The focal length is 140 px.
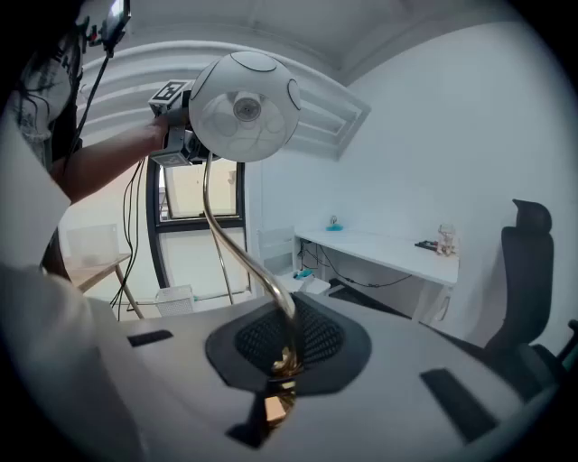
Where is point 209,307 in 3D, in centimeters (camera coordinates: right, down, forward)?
(-82.3, 77.9, 112.8)

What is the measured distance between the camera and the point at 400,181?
0.899m

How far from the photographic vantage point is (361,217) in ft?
4.209

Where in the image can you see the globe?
(246, 106)

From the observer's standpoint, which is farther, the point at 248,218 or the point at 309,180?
the point at 309,180

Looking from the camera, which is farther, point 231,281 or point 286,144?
point 231,281

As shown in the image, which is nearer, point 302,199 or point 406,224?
point 406,224

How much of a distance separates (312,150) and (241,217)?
3.362 feet

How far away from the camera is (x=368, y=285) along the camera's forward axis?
1.184m

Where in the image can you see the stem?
(230, 244)

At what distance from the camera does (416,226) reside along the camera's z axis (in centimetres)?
82.0

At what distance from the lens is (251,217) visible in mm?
1096

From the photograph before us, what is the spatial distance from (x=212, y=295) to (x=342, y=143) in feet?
7.398

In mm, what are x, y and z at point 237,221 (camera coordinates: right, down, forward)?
(-547, -77, 1308)

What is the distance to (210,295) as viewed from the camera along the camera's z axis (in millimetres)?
1280

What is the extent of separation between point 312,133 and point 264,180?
0.791 meters

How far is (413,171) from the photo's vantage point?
792 mm

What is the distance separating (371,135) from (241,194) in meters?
1.438

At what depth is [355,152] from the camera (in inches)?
49.05
